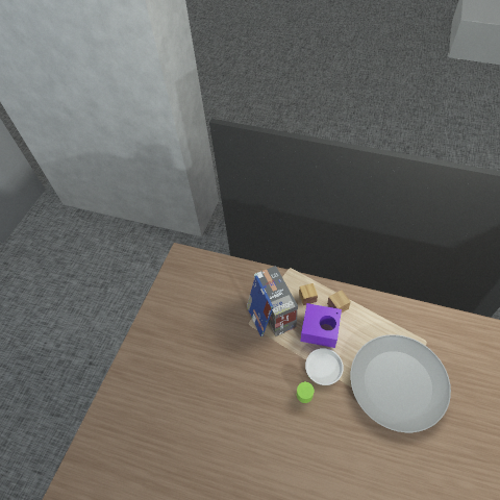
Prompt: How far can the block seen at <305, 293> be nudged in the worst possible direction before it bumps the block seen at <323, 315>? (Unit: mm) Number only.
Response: 20

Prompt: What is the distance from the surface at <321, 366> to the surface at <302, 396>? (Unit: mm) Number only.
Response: 97

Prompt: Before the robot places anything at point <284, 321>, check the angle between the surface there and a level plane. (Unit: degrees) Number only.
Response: 90

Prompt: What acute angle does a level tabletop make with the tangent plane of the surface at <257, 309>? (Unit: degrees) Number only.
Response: 77

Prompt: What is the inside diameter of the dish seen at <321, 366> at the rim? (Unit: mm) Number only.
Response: 83

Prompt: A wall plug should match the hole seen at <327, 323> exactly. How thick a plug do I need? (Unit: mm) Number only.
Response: 40

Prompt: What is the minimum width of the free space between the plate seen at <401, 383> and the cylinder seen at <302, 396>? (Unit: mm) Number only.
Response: 86

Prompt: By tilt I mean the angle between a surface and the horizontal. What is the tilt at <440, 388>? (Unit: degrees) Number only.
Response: 27

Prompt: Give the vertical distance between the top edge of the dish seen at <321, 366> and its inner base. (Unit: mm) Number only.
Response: 11

